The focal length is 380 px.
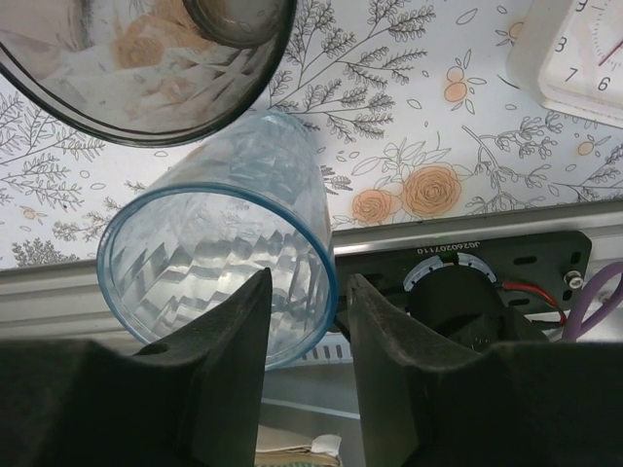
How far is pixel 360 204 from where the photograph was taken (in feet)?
0.876

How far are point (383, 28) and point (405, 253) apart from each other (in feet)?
0.492

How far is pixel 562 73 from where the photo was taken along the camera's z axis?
0.625 feet

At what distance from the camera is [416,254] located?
0.281m

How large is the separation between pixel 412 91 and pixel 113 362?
0.738 ft

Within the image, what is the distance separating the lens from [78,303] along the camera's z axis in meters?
0.329

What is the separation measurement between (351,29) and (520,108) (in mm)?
111

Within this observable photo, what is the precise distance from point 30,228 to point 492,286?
338mm

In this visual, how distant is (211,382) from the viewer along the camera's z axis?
0.065m

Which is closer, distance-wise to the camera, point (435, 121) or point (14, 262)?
point (435, 121)

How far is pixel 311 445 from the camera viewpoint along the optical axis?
278mm

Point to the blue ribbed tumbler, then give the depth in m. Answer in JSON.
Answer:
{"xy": [214, 263], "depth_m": 0.182}

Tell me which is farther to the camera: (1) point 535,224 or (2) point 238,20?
(1) point 535,224

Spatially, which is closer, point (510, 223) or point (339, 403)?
point (510, 223)

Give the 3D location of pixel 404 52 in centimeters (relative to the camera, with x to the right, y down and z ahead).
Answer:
(5.1, -10.2, 21.5)

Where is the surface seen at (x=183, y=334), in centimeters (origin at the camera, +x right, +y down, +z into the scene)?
(-2.9, 2.3, 8.6)

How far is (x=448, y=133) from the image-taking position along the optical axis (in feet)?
0.783

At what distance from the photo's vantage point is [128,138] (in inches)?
4.13
